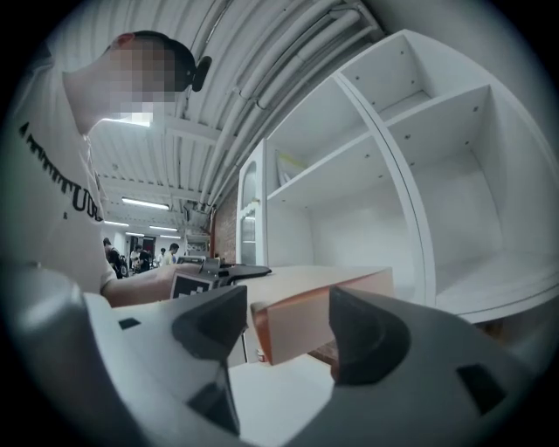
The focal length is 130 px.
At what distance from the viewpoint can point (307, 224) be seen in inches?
22.52

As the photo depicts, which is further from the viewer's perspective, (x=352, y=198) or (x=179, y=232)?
(x=179, y=232)

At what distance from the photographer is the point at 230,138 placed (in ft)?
4.864

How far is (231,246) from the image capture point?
5.806ft

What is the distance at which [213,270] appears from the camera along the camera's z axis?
0.617 ft

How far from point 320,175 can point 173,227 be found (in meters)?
3.986

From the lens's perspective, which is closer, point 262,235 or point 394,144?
point 394,144

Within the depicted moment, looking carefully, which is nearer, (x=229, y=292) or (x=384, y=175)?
(x=229, y=292)

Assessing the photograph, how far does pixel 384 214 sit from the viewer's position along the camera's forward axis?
353 millimetres

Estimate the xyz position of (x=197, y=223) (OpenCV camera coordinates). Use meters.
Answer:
(-2.352, 0.055, 3.280)

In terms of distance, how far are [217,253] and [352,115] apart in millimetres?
2730

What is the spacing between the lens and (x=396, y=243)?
316mm

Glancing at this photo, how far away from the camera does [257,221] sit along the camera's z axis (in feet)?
1.561

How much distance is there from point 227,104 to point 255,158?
47.29 inches

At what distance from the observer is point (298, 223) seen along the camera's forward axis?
0.541m

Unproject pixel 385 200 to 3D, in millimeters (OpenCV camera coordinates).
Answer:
(324, -68, 353)

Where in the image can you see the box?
[323,310]

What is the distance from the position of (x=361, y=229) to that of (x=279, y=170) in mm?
382
